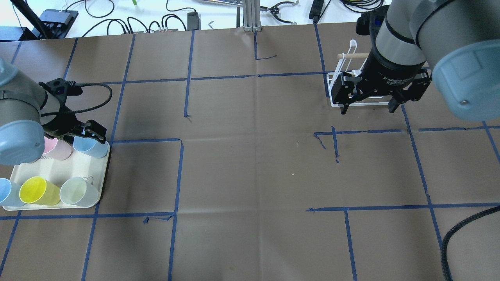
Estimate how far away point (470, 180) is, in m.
0.792
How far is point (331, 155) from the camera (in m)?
0.842
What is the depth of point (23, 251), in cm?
77.5
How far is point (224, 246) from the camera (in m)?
0.750
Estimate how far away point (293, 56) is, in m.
1.009
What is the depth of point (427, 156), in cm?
82.7
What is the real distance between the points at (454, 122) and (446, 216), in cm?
30.7
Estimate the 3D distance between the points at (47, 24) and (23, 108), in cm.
105.0
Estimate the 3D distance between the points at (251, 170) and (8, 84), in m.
0.589
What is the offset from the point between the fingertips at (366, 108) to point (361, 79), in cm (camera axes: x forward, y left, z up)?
-8.7, 4.5, 3.8
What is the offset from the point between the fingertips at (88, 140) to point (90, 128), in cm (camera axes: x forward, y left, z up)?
-9.7, -6.4, 2.8
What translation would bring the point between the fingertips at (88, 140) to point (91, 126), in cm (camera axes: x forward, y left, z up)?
-9.5, -6.4, 3.4
